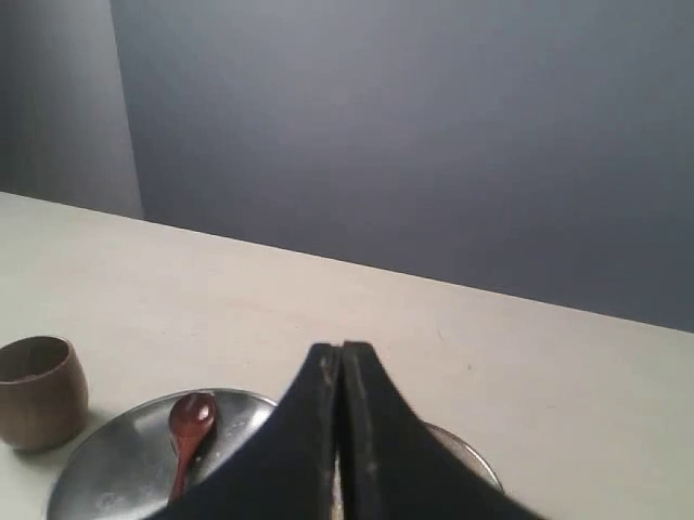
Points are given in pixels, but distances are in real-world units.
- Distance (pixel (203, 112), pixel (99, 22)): 28.5 centimetres
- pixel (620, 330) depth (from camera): 65.1 centimetres
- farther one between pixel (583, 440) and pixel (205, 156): pixel (205, 156)
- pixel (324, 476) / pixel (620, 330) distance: 67.7 centimetres
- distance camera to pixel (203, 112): 108.5 centimetres
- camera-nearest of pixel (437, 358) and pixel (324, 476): pixel (324, 476)
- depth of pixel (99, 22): 110.2 centimetres
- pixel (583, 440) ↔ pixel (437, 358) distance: 16.2 centimetres
